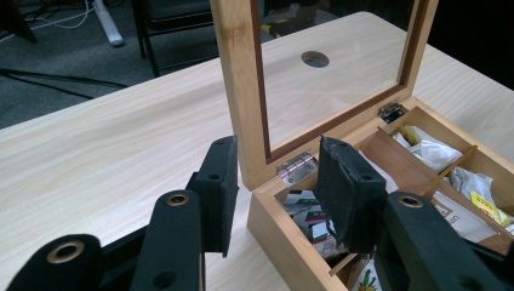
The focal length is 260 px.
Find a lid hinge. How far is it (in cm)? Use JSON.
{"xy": [297, 167], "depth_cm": 22.6}
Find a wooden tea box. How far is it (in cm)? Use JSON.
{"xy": [320, 81], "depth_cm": 21.7}
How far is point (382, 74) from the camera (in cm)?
26.3
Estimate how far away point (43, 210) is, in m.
0.259
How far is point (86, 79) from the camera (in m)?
1.279
